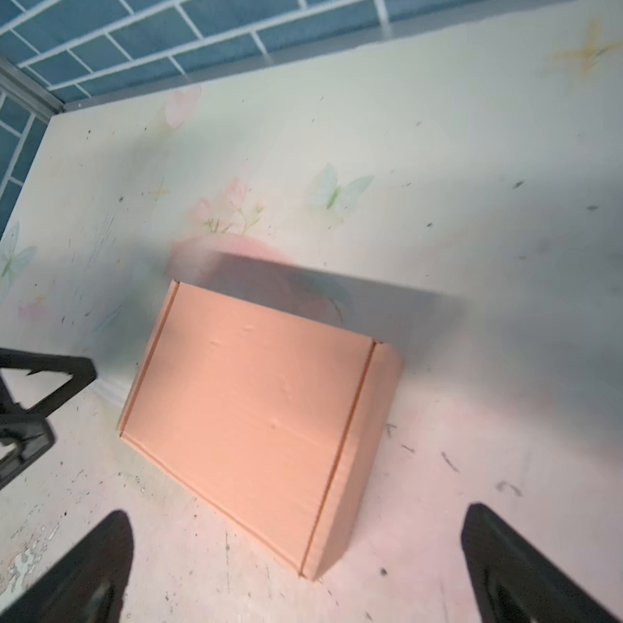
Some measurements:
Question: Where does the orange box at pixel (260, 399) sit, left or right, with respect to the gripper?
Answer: Left.

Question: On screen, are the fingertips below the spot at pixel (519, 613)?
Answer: No.

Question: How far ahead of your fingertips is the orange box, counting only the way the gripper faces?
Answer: 8.8cm.

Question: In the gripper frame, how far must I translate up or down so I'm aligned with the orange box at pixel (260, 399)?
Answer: 2.9cm down.

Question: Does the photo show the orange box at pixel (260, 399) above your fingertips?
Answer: Yes.

